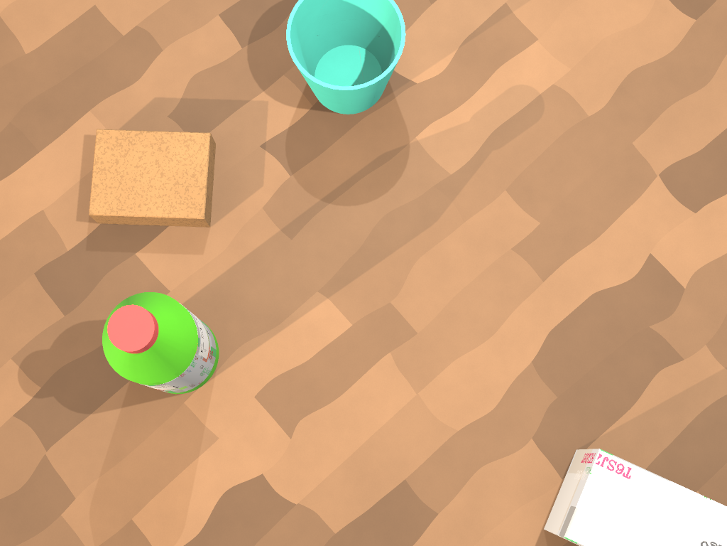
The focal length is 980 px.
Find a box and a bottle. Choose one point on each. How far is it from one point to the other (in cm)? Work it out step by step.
Box: at (152, 178), depth ≈ 77.6 cm
Bottle: at (160, 344), depth ≈ 64.2 cm
Gap across the image ≈ 12.6 cm
Depth gap = 77.6 - 64.2 = 13.4 cm
Distance = √(gap across the image² + depth gap²) = √(12.6² + 13.4²) = 18.4 cm
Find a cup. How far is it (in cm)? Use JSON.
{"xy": [346, 49], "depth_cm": 82.2}
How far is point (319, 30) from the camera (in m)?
0.787
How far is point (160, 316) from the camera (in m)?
0.647
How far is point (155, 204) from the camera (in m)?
0.772
